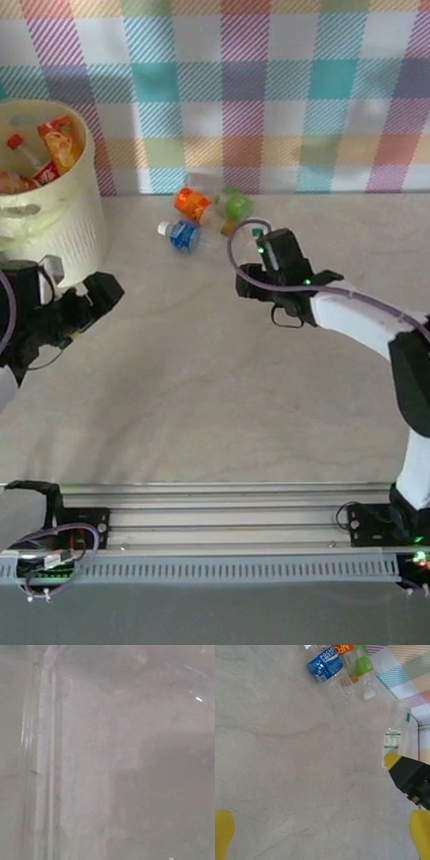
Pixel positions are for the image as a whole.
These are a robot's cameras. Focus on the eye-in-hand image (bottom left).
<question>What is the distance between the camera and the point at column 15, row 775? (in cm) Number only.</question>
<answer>24.3</answer>
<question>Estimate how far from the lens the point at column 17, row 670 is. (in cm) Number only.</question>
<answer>26.8</answer>
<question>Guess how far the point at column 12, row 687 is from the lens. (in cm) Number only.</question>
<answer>26.5</answer>
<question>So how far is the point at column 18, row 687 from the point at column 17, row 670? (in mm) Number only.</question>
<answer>14</answer>
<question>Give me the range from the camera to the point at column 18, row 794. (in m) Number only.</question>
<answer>0.238</answer>
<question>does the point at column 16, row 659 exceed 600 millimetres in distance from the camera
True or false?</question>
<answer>false</answer>
